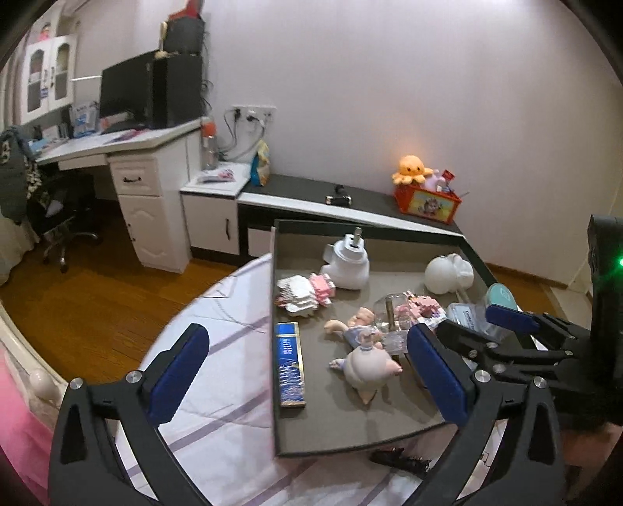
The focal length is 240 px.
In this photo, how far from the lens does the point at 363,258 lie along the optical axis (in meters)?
0.253

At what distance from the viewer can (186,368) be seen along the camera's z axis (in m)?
0.081

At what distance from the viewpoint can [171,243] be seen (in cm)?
103.9

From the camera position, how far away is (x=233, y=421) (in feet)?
0.495

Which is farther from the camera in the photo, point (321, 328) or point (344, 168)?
point (344, 168)

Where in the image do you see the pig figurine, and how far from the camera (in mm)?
(363, 359), 169 mm

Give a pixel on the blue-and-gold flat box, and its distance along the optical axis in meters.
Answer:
[290, 366], 0.182 meters

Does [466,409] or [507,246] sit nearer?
[466,409]

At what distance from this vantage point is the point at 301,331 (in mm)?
227

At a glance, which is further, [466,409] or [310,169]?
[310,169]

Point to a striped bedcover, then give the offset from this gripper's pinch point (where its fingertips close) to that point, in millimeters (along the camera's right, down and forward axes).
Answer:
(218, 409), offset (-70, 89, 26)

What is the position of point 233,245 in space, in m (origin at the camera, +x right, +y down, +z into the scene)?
(-0.371, -0.057, 1.201)

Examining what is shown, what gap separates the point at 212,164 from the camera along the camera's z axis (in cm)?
117.9

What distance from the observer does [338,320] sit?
0.242m

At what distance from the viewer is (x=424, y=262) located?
32.1 centimetres

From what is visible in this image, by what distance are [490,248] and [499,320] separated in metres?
1.800

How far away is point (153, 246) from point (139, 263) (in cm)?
25.7

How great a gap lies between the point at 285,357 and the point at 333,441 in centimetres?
8.3

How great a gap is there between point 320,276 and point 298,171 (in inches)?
46.17

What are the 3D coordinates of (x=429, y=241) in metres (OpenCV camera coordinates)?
(0.176, -0.020, 0.309)
